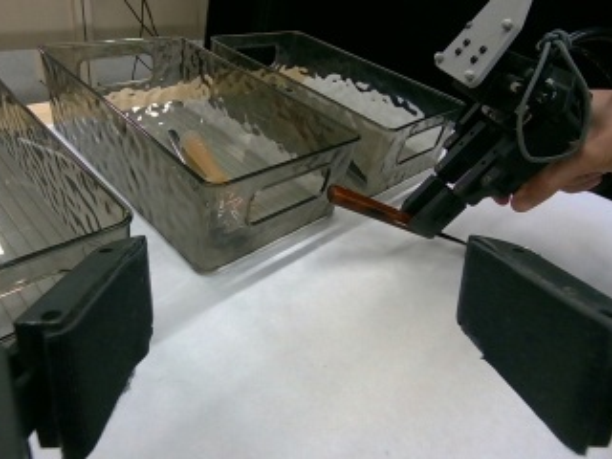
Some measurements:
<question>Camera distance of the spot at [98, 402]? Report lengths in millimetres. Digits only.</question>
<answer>69</answer>
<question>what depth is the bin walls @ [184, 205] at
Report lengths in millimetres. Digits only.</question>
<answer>263</answer>
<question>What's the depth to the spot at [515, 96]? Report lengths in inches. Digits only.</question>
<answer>10.7</answer>
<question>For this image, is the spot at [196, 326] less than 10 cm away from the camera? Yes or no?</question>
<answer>no</answer>
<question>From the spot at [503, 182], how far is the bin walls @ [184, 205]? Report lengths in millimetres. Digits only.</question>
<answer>213</answer>
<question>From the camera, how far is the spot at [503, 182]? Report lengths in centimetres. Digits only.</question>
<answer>28.9</answer>
